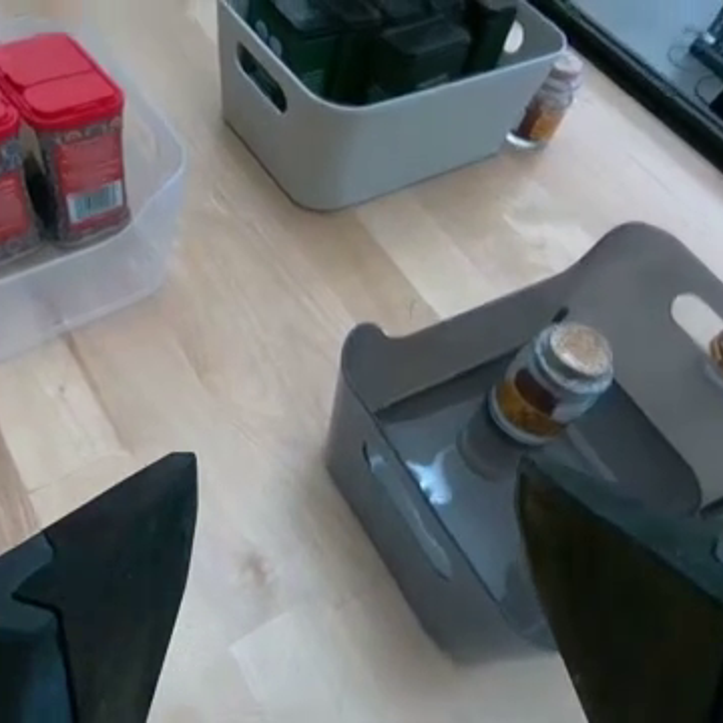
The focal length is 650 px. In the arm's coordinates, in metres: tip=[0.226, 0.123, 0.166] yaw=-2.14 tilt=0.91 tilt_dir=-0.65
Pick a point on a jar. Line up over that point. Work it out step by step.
Jar: at (549, 382)
Going straight down, the gripper lands at: (273, 645)
Error right in the image ≈ 0.119 m
Error up in the image ≈ 0.107 m
Image right, in the arm's axes = (cos(yaw), sin(yaw)) = (cos(-2.14), sin(-2.14)) = (-0.539, -0.842)
Image up, in the arm's axes = (-sin(yaw), cos(yaw)) = (0.842, -0.539)
Move = error right * image right + error up * image up = 0.119 * (-0.539, -0.842) + 0.107 * (0.842, -0.539) = (0.026, -0.158) m
Goal = tip + move = (0.226, 0.123) + (0.026, -0.158) = (0.252, -0.035) m
Distance to move = sqrt(0.026^2 + (-0.158)^2) = 0.160 m
Lined up before the move (within 0.02 m)? 0.160 >= 0.02, so no
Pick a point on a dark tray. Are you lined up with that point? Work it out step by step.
Dark tray: at (633, 426)
Going straight down, the gripper lands at: (273, 645)
Error right in the image ≈ 0.193 m
Error up in the image ≈ 0.115 m
Image right, in the arm's axes = (cos(yaw), sin(yaw)) = (cos(-2.14), sin(-2.14)) = (-0.539, -0.842)
Image up, in the arm's axes = (-sin(yaw), cos(yaw)) = (0.842, -0.539)
Move = error right * image right + error up * image up = 0.193 * (-0.539, -0.842) + 0.115 * (0.842, -0.539) = (-0.007, -0.224) m
Goal = tip + move = (0.226, 0.123) + (-0.007, -0.224) = (0.219, -0.101) m
Distance to move = sqrt((-0.007)^2 + (-0.224)^2) = 0.224 m
Lined up (within 0.02 m)? 0.224 >= 0.02, so no
